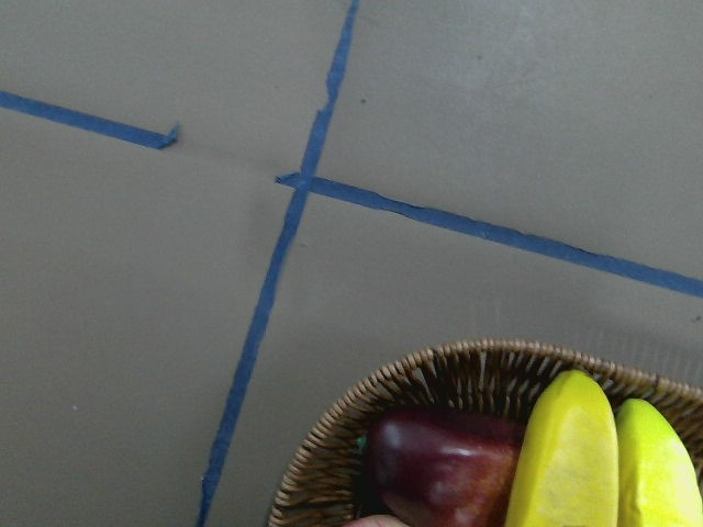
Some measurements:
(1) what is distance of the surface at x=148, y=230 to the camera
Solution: ~12.4 inches
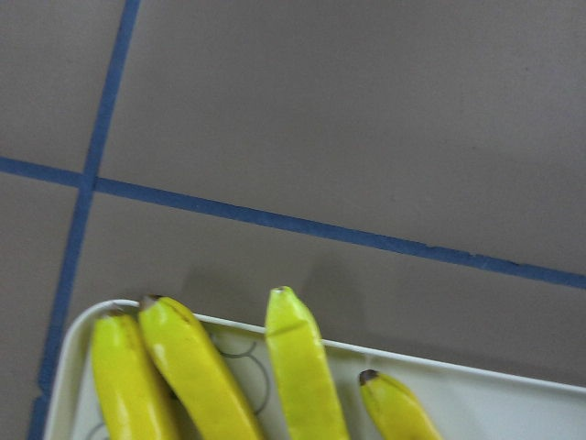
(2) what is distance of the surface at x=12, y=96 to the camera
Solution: ~11.3 inches
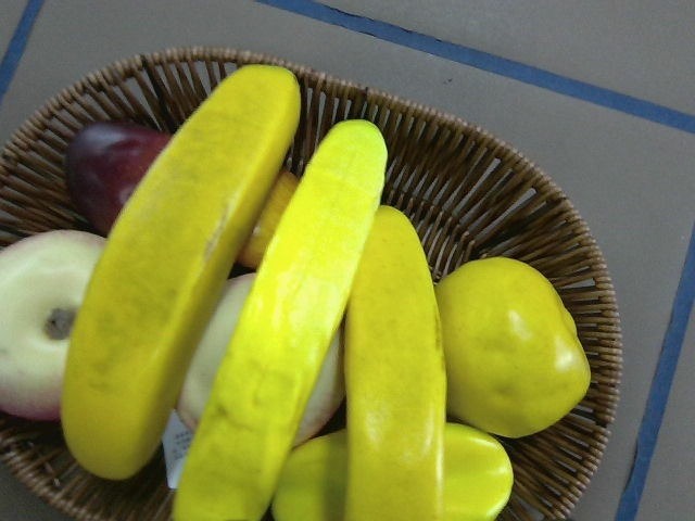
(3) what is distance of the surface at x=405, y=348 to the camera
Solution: ~6.8 inches
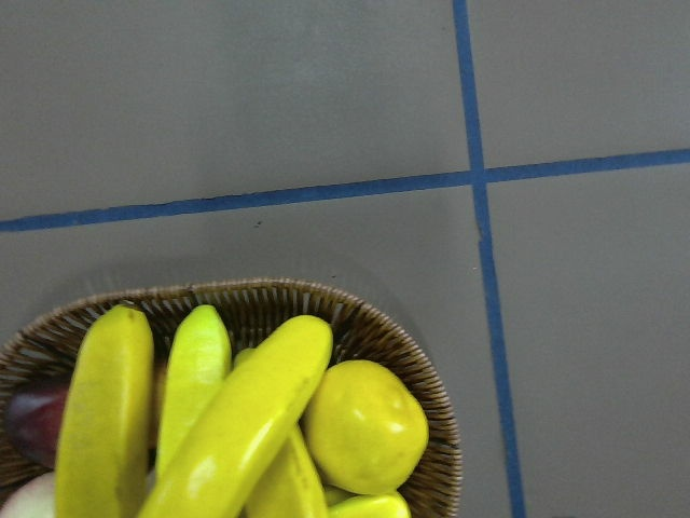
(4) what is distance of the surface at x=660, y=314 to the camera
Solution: ~13.9 inches
